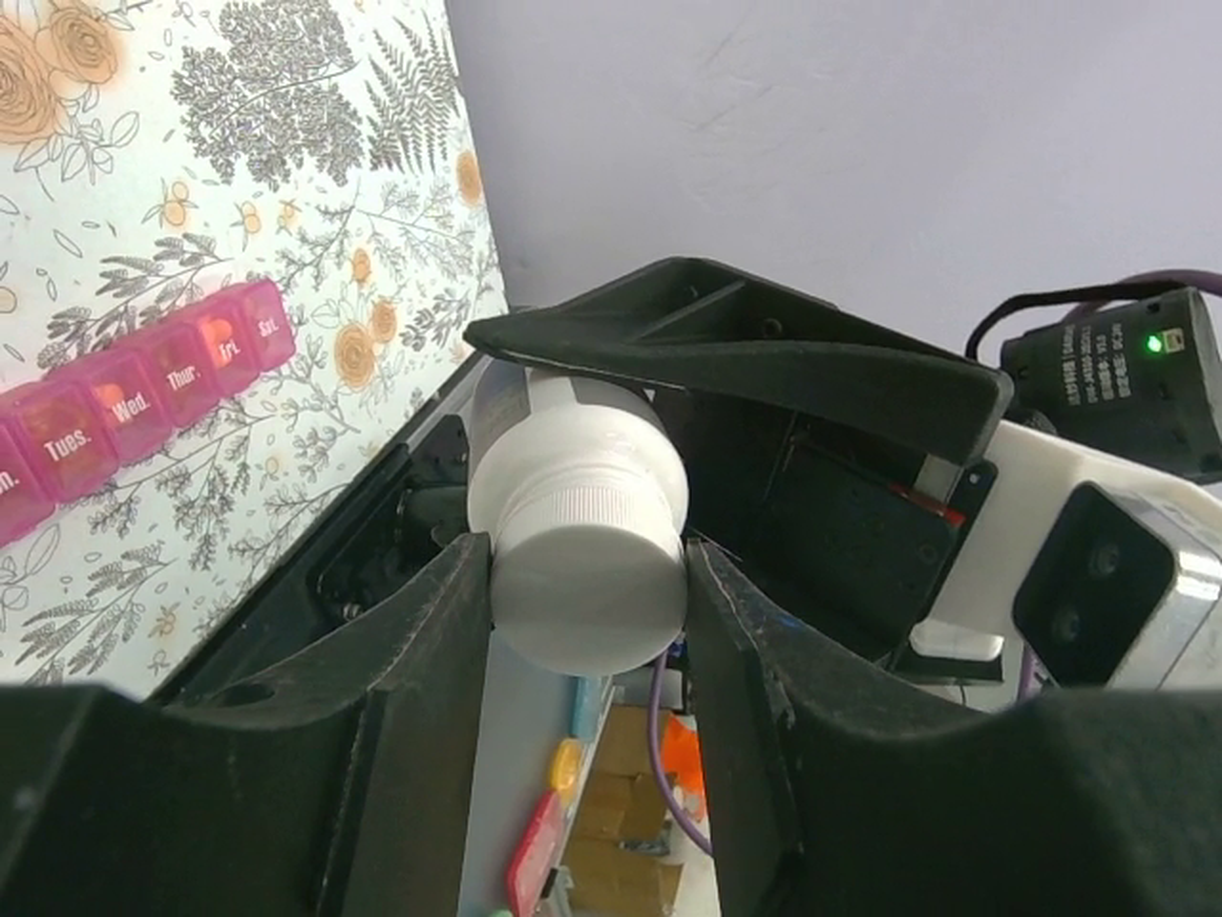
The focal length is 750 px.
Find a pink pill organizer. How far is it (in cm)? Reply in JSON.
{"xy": [104, 411], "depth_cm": 27.3}
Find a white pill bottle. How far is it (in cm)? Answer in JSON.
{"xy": [579, 478], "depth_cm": 14.6}
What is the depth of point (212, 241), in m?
0.350
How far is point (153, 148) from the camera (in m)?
0.317
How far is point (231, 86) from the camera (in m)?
0.358
